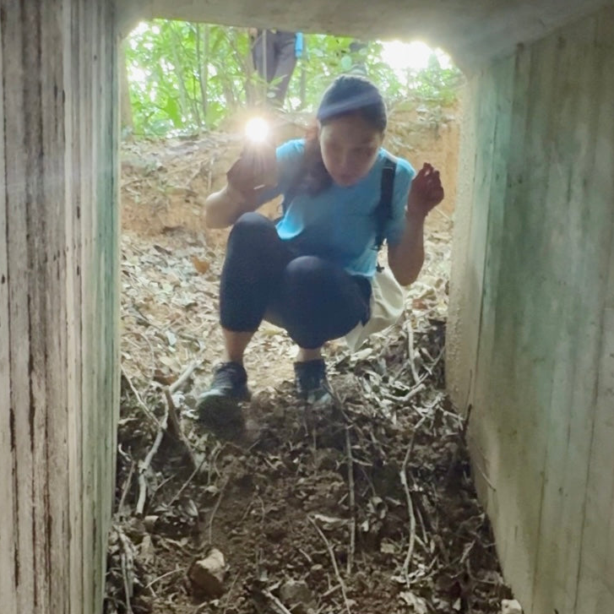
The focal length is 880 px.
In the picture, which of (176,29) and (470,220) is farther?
(176,29)

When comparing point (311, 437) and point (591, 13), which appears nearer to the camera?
point (591, 13)

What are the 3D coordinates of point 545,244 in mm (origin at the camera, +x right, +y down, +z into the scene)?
(704, -184, 2580)

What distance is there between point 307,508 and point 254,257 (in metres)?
1.04

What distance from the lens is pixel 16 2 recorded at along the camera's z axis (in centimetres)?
112

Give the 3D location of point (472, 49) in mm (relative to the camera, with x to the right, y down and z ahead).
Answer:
(606, -934, 3262)

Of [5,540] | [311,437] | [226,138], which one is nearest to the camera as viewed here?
[5,540]

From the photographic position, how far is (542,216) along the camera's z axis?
2.61 m

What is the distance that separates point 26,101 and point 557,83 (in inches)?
71.1

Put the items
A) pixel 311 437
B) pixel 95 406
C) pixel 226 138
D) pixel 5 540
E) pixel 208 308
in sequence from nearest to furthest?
1. pixel 5 540
2. pixel 95 406
3. pixel 311 437
4. pixel 208 308
5. pixel 226 138

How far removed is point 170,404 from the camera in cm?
333

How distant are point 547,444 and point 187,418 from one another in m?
1.50

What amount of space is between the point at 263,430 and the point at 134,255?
2.16 metres

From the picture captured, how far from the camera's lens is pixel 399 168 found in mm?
3521

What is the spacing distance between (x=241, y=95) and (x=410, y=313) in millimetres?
3148

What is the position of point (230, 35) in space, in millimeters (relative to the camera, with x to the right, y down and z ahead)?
(-535, -1933, 6516)

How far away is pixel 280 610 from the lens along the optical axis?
2606 mm

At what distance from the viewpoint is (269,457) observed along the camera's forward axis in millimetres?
3220

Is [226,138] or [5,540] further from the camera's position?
[226,138]

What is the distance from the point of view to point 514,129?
2.94 m

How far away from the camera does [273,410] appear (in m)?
3.48

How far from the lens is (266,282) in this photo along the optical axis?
11.7 ft

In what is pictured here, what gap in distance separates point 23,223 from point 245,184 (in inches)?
92.8
